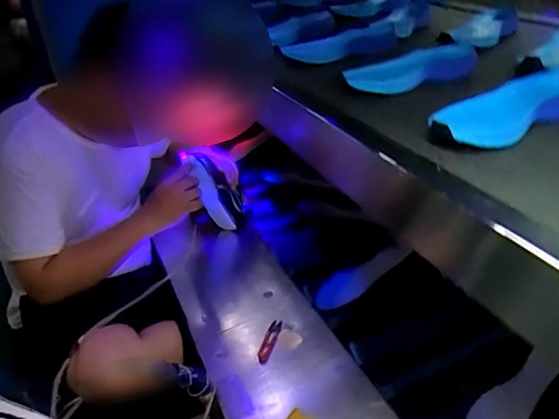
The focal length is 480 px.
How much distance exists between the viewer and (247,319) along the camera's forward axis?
100.2 cm

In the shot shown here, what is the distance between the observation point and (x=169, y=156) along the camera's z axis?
1.462 m

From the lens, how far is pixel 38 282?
3.158ft

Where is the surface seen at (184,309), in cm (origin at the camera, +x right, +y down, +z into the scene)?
(-20.1, 21.1, 101.4)

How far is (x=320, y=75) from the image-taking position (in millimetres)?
1034

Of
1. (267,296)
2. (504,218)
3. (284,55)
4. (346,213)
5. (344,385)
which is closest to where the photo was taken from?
(504,218)

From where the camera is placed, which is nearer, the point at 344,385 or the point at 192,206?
the point at 344,385

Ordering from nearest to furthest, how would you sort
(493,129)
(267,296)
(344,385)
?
1. (493,129)
2. (344,385)
3. (267,296)

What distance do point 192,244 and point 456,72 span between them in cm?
65.4

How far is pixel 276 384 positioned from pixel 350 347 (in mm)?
186

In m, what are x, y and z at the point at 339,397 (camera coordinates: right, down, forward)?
(0.100, 0.317, 0.808)

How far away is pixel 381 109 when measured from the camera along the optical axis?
83.3 centimetres

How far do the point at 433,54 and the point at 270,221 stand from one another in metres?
0.626

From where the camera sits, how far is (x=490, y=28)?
1.095 m

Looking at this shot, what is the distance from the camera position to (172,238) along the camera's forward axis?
3.539 ft

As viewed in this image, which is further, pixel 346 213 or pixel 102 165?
pixel 346 213

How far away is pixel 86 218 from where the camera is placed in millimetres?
1098

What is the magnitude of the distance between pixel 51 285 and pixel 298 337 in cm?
50.7

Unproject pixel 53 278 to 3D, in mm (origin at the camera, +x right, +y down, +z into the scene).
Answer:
(-450, 138, 955)

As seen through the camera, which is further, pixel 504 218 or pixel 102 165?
pixel 102 165

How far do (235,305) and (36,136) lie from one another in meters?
0.550

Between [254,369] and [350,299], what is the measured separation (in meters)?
0.283

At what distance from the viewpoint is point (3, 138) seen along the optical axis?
0.962 meters
